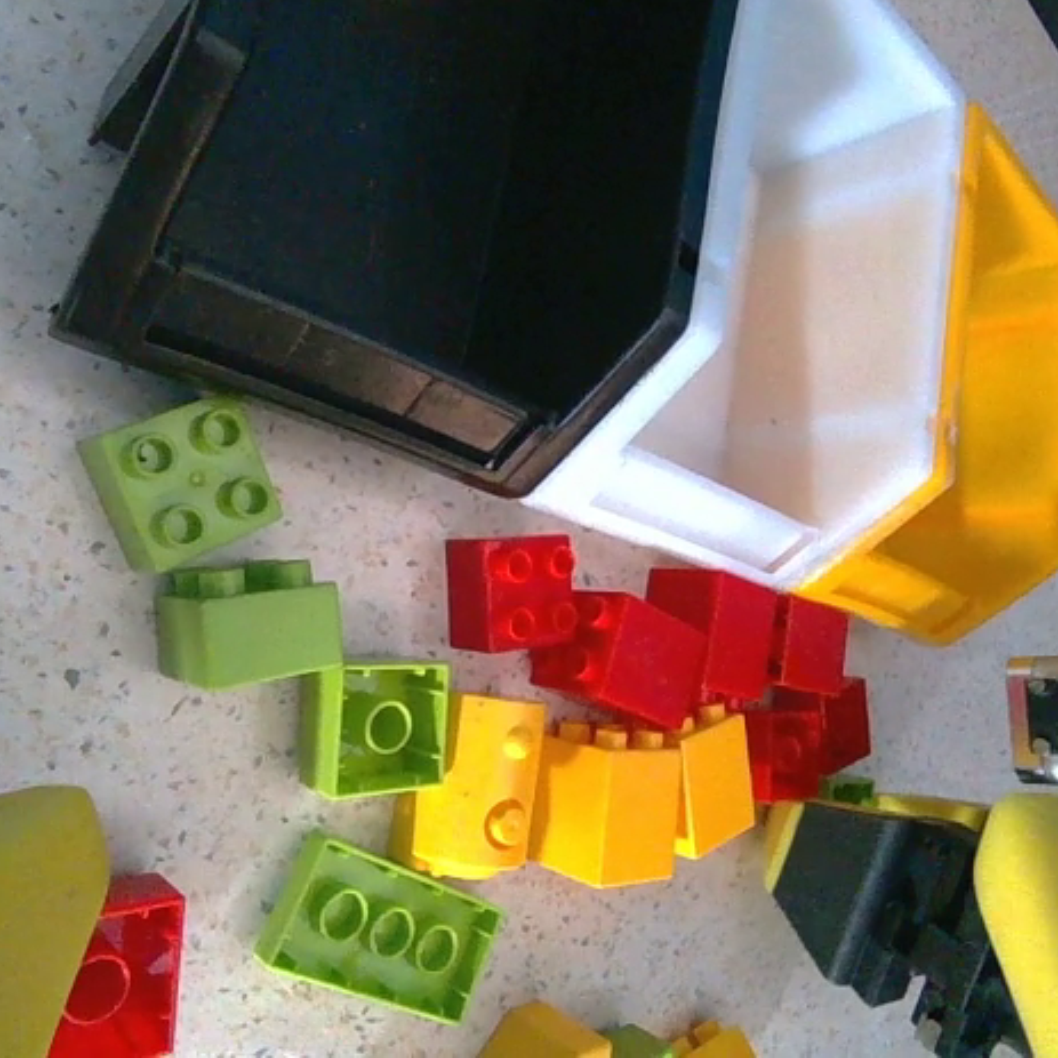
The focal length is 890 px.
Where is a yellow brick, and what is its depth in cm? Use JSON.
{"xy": [604, 828], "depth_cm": 25.1}
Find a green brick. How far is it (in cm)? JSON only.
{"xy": [359, 926], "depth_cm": 22.3}
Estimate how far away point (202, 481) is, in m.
0.194
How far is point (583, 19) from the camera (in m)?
0.254
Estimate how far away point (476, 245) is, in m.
0.260
